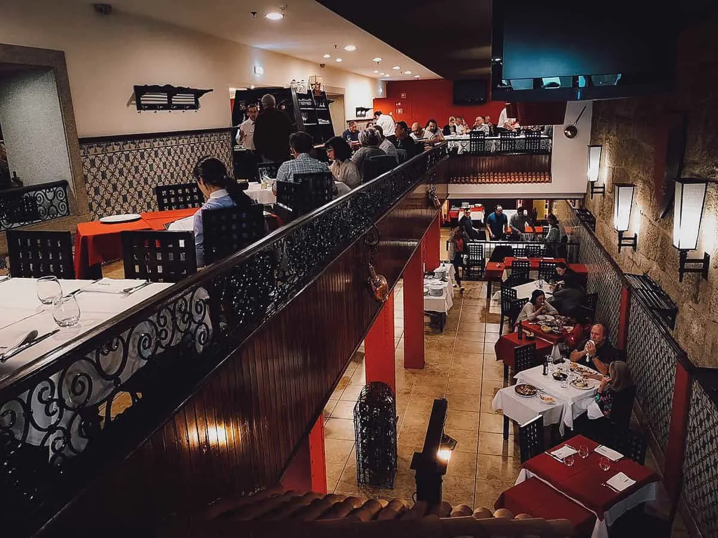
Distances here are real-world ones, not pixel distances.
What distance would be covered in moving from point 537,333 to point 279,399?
7067 millimetres

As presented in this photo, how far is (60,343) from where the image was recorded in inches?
92.3

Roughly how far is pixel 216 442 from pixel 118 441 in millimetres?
821

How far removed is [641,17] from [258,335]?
373 centimetres

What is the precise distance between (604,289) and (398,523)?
9.28 m

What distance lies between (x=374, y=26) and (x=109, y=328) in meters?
4.15

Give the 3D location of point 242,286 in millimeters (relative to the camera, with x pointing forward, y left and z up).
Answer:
(3332, 698, -106)

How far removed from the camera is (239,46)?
12.3m

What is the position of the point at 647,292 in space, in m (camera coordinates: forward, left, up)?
(7.10, -3.68, -0.30)

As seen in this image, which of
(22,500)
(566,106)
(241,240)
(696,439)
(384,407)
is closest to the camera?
(22,500)

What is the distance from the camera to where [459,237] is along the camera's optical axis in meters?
16.5

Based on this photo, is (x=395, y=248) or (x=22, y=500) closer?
(x=22, y=500)

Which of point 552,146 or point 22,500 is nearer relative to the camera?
point 22,500

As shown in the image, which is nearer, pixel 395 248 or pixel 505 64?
pixel 505 64

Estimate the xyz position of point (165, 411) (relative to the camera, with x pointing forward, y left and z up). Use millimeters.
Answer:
(2492, 868, -640)

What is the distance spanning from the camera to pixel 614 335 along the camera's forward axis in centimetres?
959

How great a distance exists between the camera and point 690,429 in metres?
5.71

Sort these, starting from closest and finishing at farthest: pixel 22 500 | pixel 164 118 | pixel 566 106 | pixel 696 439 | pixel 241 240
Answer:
pixel 22 500 < pixel 241 240 < pixel 696 439 < pixel 164 118 < pixel 566 106

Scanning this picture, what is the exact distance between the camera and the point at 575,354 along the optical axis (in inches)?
336

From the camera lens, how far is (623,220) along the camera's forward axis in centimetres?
793

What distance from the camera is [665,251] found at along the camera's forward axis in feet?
21.5

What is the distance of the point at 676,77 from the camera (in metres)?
6.04

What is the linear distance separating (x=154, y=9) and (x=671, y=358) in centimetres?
876
